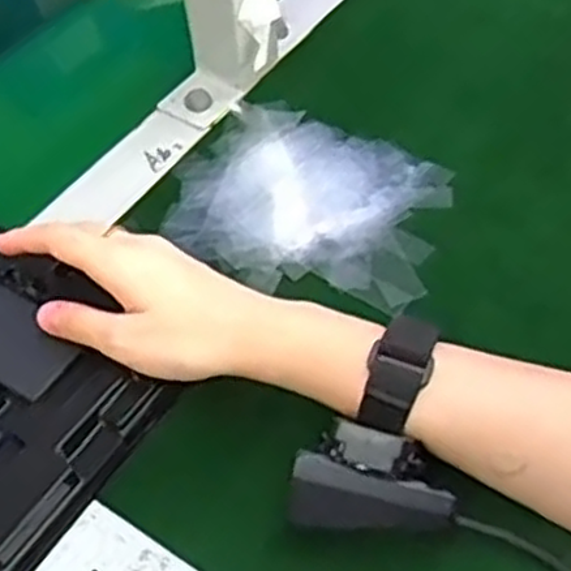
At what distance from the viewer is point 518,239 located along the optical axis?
0.521 m

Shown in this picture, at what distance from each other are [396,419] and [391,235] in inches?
5.94

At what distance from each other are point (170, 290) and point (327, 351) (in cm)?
7.9

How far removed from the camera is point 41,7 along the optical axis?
74.4 centimetres

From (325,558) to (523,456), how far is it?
95 mm

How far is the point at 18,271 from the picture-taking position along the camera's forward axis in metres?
0.473

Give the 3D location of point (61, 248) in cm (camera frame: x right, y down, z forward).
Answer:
(-10.6, -1.8, 43.4)

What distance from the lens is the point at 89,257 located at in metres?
0.425

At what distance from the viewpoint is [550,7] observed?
2.312 feet

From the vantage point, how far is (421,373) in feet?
1.272

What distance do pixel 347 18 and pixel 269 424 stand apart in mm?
334

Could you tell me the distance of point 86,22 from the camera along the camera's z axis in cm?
74.5

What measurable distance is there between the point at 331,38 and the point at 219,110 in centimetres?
10.8

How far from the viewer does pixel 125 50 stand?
76.6 cm

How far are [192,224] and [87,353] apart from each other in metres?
0.123

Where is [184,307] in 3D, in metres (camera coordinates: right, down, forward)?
(-0.046, 0.010, 0.413)

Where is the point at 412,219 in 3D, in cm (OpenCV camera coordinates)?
(7.4, -3.8, 51.8)

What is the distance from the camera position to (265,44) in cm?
56.9
